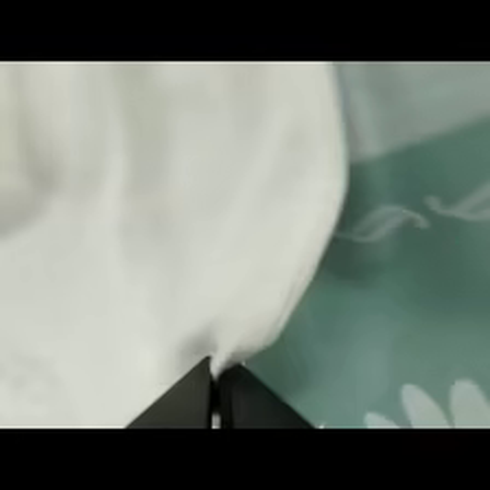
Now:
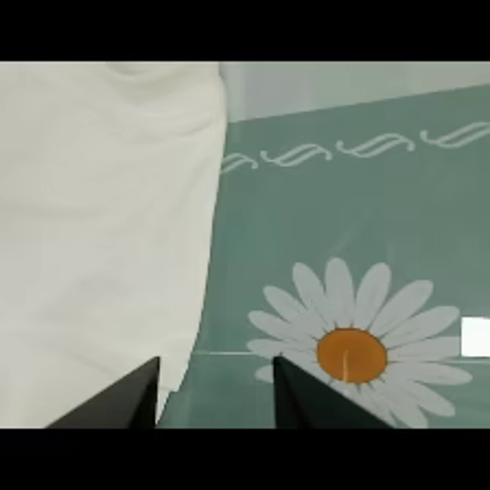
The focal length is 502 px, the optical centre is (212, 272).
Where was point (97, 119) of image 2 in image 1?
[133, 189]
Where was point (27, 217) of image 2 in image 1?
[83, 304]
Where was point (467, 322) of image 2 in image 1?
out of view
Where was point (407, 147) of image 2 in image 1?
out of view
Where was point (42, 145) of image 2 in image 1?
[89, 223]
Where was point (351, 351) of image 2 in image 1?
out of view
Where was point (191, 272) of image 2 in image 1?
hidden
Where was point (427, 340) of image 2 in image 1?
out of view
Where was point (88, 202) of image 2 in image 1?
[134, 287]
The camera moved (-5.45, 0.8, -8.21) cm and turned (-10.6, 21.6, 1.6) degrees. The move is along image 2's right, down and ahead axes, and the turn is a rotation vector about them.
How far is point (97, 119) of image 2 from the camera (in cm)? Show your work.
Match in image 1: (133, 189)
Lens distortion: small
Without the rotation = (133, 189) rotated by (10.6, -21.6, -1.6) degrees = (-100, 73)
Shift in x = -100 - 97 = -197 px
Pixels from centre = -100 - 212 = -312 px
Depth = (focal length × move right - pixels from centre × move ahead) / shift = (502 × (-5.45) - (-312) × (-8.21)) / (-197) = (-2735.9 - 2561.52) / (-197) = -5297.42 / (-197) = 26.9 cm
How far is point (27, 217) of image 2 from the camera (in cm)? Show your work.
Match in image 1: (83, 304)
Lens distortion: small
Without the rotation = (83, 304) rotated by (10.6, -21.6, -1.6) degrees = (-155, 214)
Shift in x = -155 - 27 = -182 px
Pixels from centre = -155 - 212 = -367 px
Depth = (focal length × move right - pixels from centre × move ahead) / shift = (502 × (-5.45) - (-367) × (-8.21)) / (-182) = (-2735.9 - 3013.07) / (-182) = -5748.97 / (-182) = 31.6 cm
